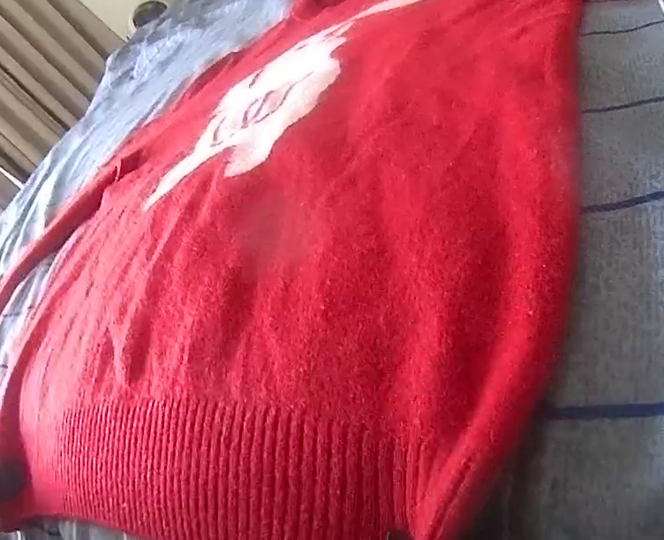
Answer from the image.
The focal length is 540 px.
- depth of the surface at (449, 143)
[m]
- The camera is 0.16 meters from the surface at (449, 143).
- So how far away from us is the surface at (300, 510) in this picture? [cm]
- 12 centimeters, roughly.
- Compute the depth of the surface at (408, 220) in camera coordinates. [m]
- The surface at (408, 220) sits about 0.15 meters away.
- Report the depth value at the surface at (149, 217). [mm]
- It's roughly 274 millimeters from the lens.
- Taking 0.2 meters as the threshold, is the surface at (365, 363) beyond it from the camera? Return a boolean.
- False
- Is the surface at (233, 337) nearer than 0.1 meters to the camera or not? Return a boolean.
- False
